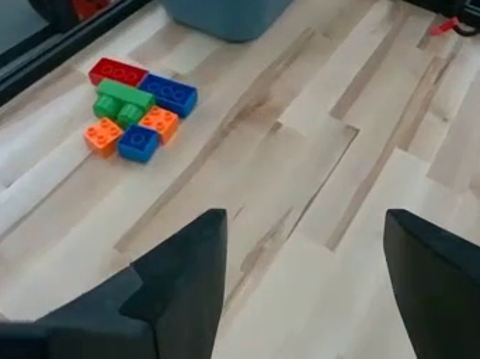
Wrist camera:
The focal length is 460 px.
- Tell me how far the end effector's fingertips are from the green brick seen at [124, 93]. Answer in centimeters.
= 43.2
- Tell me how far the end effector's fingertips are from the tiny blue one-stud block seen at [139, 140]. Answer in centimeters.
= 39.2
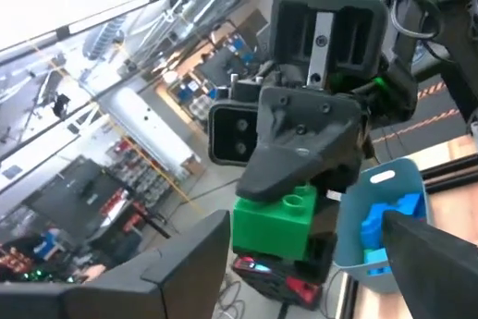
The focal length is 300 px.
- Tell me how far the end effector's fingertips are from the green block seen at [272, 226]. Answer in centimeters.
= 1.7
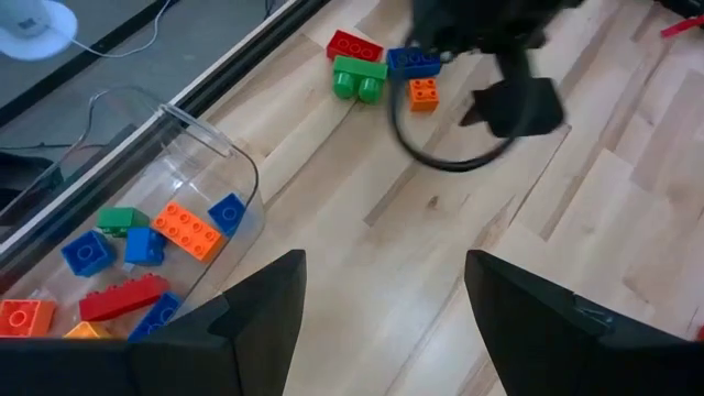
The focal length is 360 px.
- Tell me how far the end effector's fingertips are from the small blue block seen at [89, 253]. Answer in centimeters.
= 35.4
